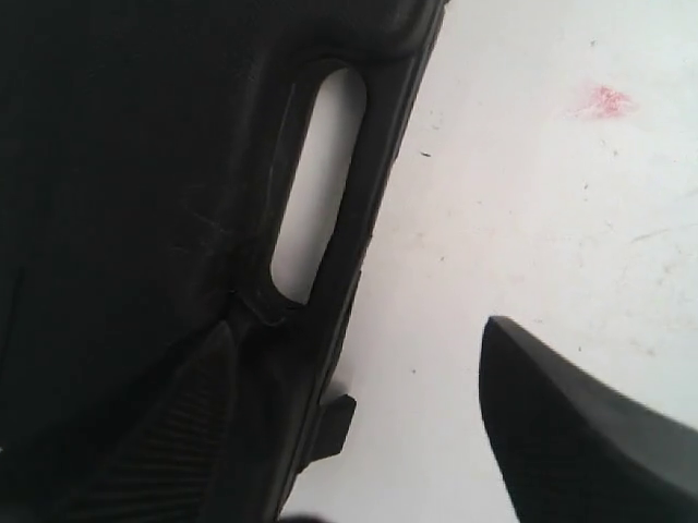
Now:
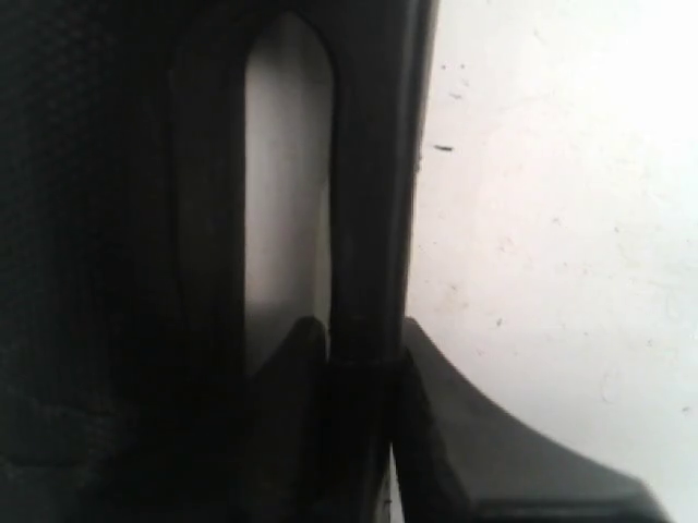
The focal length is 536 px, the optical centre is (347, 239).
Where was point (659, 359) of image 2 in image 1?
[526, 291]
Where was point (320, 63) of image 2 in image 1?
[367, 99]
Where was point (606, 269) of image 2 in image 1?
[502, 235]
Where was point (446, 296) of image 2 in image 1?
[414, 240]
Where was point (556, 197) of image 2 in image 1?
[481, 191]
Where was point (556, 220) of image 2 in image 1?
[479, 203]
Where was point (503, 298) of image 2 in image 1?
[445, 244]
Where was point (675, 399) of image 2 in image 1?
[533, 318]
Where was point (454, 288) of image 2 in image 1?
[419, 235]
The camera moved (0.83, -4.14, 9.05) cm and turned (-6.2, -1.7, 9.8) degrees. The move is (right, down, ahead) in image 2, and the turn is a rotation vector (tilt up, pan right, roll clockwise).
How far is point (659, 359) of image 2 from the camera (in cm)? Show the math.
In image 1: (526, 291)
Lens distortion: small
Corrected for the turn = (526, 291) rotated by (6.2, 1.7, -9.8) degrees = (545, 201)
Disparity in y = 201 - 359 = -158 px
Pixels from centre = 201 - 239 = -38 px
Depth = (focal length · move down - pixels from centre · move ahead) / disparity = (536 · (-4.14) - (-38) · 9.05) / (-158) = (-2219.04 - (-343.9)) / (-158) = -1875.14 / (-158) = 11.9 cm
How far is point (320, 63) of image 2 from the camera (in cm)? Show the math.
In image 1: (367, 99)
Lens distortion: small
Corrected for the turn = (367, 99) rotated by (6.2, 1.7, -9.8) degrees = (354, 32)
Disparity in x = 354 - 320 = 34 px
Pixels from centre = 354 - 347 = 7 px
Depth = (focal length · move right - pixels from centre · move ahead) / disparity = (536 · 0.83 - 7 · 9.05) / 34 = (444.88 - 63.35) / 34 = 381.53 / 34 = 11.2 cm
